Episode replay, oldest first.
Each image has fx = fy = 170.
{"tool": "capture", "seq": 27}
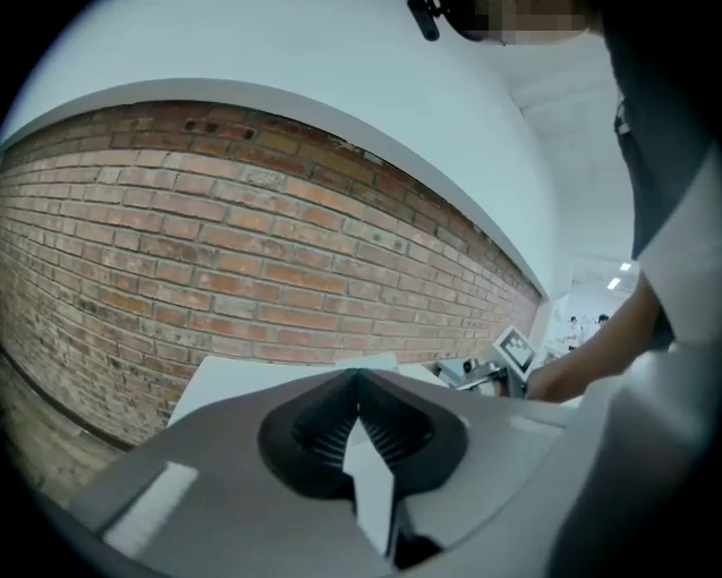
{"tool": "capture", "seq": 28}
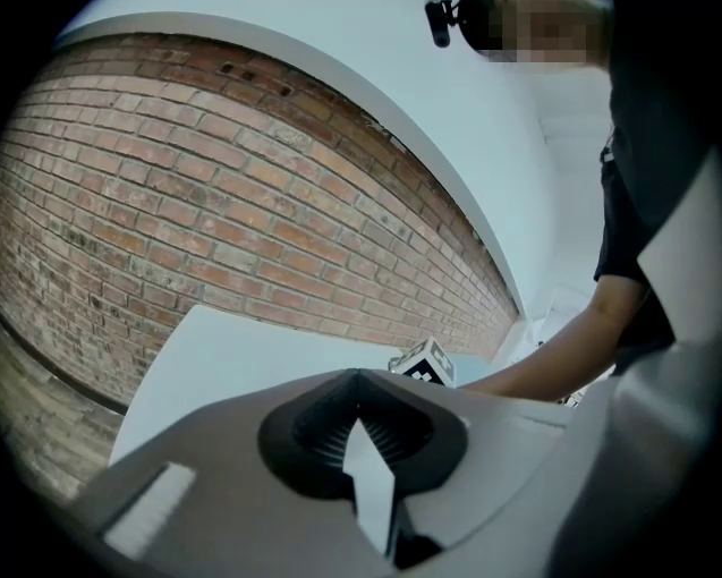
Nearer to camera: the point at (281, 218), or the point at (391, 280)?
point at (281, 218)
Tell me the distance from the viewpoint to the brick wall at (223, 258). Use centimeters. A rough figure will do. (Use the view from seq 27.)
36
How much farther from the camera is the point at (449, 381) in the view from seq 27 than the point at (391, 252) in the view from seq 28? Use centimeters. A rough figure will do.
13
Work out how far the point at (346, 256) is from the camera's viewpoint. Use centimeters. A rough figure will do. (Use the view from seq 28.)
52
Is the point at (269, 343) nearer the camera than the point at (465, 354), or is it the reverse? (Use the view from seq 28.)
point at (269, 343)
